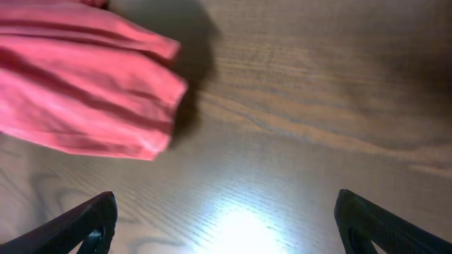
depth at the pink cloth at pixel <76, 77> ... 26 cm
